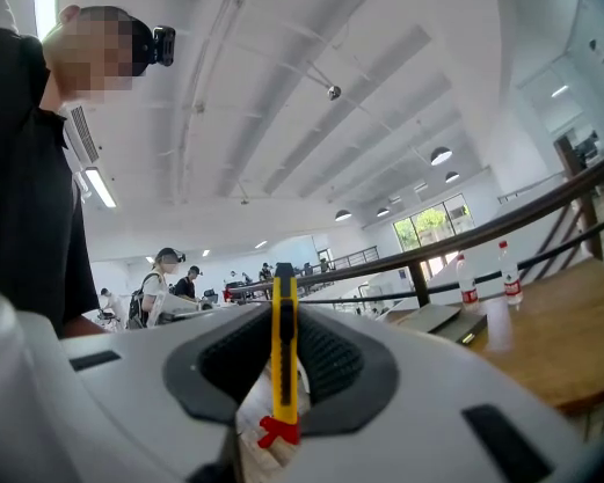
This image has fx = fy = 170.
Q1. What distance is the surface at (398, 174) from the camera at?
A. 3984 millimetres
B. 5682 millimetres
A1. B

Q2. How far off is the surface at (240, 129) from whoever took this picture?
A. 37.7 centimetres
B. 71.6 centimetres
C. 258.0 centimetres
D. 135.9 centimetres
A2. C

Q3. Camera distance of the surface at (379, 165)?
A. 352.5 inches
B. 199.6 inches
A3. B

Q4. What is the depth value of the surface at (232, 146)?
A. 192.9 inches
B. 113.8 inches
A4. B

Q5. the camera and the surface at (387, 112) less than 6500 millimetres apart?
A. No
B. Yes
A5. B

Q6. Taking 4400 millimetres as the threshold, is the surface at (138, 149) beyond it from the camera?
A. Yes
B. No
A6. B

